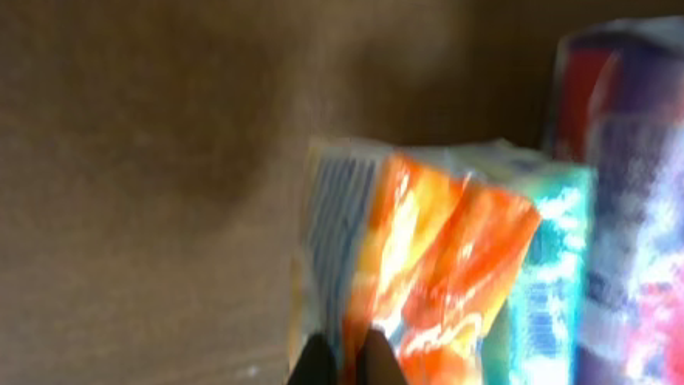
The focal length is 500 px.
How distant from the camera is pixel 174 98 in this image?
0.150 m

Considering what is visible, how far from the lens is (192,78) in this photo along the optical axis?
15.0 cm

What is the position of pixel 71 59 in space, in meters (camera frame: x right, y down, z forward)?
(-0.075, -0.037, 0.140)

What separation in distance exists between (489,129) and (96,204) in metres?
0.134

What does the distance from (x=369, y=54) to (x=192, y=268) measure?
0.090 meters

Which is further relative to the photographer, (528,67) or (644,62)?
(528,67)

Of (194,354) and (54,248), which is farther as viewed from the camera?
(194,354)

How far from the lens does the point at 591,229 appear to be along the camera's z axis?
15.3cm

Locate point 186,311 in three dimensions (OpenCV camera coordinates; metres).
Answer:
(-0.051, 0.039, 0.168)

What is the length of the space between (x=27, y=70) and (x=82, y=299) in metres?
0.070

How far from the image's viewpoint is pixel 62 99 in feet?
0.465

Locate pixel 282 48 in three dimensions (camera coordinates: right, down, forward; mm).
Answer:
(-18, -45, 155)

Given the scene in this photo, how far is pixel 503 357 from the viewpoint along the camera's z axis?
153 mm

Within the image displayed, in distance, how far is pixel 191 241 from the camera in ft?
0.532

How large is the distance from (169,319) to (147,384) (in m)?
0.024

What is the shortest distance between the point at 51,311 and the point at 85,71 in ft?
0.241

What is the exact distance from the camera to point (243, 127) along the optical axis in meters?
0.158

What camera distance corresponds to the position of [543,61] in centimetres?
18.1

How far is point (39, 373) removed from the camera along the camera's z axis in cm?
15.9

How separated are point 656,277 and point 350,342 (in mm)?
111
